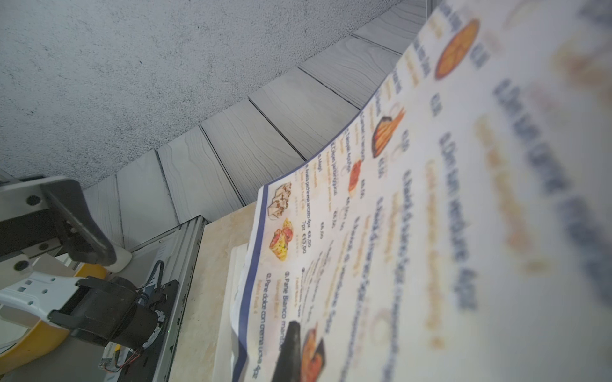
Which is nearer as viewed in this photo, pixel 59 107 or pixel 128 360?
pixel 128 360

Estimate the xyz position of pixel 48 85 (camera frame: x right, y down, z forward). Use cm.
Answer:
(-47.5, -20.7, 40.1)

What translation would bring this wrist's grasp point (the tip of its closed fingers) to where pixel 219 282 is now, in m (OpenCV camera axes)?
(-0.171, 0.102, 0.346)

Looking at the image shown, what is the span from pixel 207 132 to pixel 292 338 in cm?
52.0

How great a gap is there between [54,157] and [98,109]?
0.163 m

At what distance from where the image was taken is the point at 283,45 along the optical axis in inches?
17.39

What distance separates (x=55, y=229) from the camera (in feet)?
0.572

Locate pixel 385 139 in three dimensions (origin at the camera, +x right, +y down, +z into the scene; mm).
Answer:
(28, -19, 71)

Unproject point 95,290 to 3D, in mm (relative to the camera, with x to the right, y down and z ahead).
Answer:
(-318, 125, 328)

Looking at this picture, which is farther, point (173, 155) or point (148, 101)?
point (173, 155)

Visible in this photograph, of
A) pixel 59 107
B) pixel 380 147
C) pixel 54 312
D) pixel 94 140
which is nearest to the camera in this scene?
pixel 380 147

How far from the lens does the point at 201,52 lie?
1.370 ft

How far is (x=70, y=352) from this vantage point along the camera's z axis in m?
0.475

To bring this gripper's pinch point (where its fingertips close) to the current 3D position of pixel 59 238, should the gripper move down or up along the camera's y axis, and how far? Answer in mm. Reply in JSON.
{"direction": "up", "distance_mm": 24}

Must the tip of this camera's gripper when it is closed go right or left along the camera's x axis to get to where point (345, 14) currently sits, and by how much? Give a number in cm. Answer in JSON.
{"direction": "right", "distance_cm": 8.7}

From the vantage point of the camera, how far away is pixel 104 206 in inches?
22.29

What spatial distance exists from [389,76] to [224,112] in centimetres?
48.6

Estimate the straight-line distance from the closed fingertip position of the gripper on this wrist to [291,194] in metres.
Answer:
0.079

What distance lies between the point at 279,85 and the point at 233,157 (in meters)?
0.197

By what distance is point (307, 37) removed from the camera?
0.442 m

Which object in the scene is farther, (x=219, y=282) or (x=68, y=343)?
(x=68, y=343)

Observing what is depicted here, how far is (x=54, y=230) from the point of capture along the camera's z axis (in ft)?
0.572

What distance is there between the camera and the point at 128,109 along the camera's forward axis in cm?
45.0

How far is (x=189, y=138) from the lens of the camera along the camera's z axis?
19.94 inches

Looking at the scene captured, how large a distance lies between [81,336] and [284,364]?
433mm

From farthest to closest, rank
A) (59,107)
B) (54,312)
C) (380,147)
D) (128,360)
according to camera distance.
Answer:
1. (59,107)
2. (128,360)
3. (54,312)
4. (380,147)

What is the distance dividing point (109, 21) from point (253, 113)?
269 millimetres
